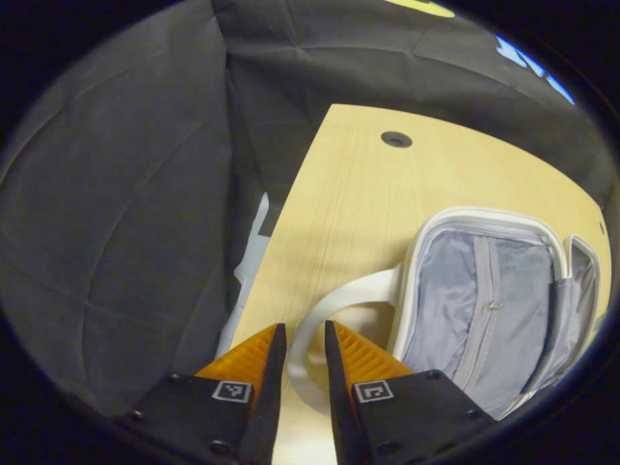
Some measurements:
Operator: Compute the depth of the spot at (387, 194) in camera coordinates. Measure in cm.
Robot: 30.4 centimetres.
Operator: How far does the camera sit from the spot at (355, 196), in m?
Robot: 0.309 metres.
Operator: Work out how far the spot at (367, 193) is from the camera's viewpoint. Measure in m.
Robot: 0.309 metres.
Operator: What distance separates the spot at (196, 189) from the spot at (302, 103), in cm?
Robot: 53.7 centimetres.
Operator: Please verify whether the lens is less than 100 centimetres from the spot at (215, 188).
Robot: Yes.
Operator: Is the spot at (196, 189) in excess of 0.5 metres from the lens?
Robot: Yes.
